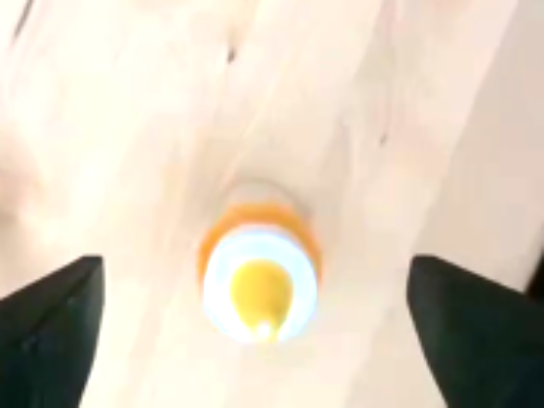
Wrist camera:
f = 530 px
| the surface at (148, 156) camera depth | 225 mm. |
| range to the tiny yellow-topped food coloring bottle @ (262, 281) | 134 mm. |
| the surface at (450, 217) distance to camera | 240 mm. |
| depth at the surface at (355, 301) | 242 mm. |
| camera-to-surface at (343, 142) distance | 232 mm. |
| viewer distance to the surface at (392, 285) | 242 mm. |
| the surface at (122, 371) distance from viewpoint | 237 mm. |
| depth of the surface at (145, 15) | 216 mm. |
